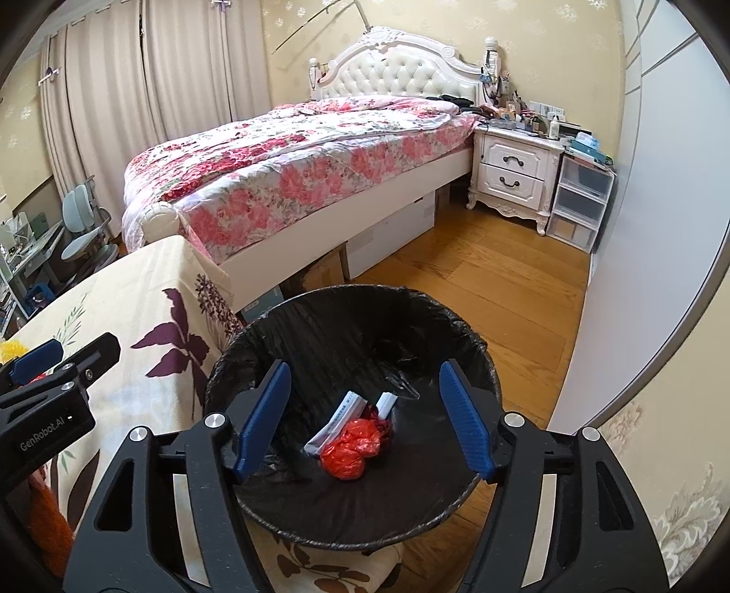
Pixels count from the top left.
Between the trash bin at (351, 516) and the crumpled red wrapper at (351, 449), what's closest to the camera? That's the trash bin.
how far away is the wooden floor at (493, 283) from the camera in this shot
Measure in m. Around 1.157 m.
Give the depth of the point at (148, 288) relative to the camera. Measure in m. 0.251 m, roughly.
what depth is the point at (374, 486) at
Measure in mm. It's roughly 229 mm from the lens.
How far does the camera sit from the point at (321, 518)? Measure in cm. 17.6 cm, roughly.
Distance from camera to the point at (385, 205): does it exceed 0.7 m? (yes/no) Yes
